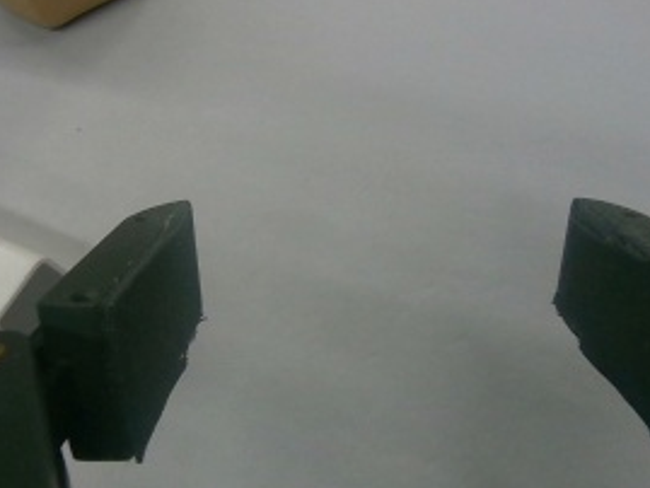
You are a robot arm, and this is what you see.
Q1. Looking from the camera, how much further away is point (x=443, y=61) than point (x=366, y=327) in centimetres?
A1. About 3.5 cm further away.

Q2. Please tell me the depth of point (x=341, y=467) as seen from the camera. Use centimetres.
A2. About 11.4 cm from the camera.

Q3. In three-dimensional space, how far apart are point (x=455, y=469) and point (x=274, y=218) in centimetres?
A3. The distance is about 7.6 cm.

